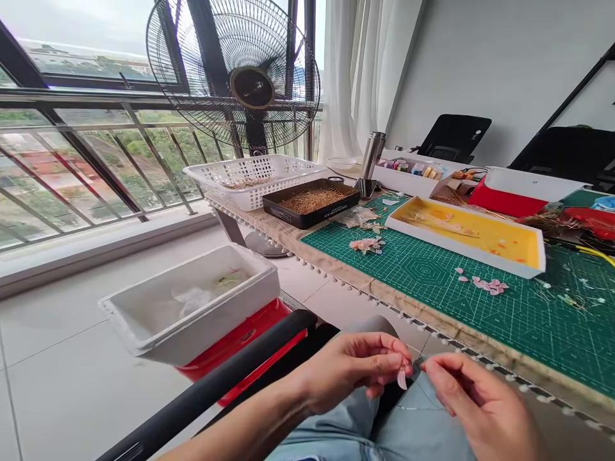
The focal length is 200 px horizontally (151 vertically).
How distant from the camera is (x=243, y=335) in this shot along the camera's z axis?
56.0 centimetres

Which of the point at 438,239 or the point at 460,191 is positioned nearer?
the point at 438,239

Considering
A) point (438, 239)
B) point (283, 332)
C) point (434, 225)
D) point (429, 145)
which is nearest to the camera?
point (283, 332)

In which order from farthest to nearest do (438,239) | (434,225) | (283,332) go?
(434,225)
(438,239)
(283,332)

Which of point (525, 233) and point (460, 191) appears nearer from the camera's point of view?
point (525, 233)

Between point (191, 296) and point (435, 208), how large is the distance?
27.74 inches

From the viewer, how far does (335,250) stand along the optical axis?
424 mm

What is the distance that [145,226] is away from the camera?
62.24 inches

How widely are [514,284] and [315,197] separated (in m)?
0.502

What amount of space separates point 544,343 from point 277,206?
58.1cm

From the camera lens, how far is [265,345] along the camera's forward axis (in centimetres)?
38.2

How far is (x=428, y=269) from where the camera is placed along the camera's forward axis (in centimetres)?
37.2

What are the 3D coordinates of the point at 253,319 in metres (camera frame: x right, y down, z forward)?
(-0.143, 0.325, 0.578)

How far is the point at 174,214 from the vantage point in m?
1.621

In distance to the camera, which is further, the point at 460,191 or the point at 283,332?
the point at 460,191

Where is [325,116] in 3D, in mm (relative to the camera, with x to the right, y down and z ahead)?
(172, -1369, 1832)

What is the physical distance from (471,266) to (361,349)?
1.084 ft

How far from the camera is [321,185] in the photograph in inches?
24.56

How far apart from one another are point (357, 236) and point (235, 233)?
53.2 centimetres

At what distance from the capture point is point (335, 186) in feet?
2.034

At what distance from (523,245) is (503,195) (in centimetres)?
29.4

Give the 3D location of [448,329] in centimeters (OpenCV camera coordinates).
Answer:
(22.2, 20.7, 28.8)

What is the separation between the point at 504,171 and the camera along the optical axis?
1.533 feet
